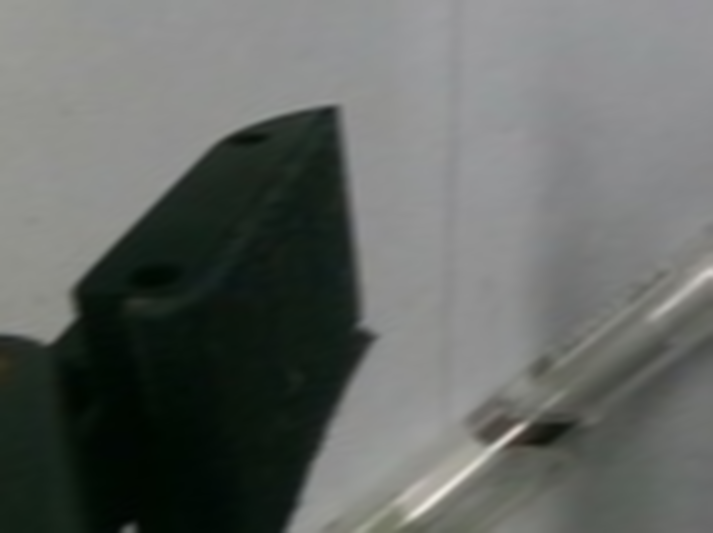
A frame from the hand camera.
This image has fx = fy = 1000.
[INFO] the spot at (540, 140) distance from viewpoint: 14.0 centimeters
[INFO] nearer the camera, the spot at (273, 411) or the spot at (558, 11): the spot at (273, 411)
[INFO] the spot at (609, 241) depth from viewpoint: 13.7 centimeters
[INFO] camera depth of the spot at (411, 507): 14.8 centimeters
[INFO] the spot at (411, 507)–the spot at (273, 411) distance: 6.2 centimeters
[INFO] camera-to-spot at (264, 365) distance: 9.1 centimeters
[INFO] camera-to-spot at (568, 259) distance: 13.9 centimeters
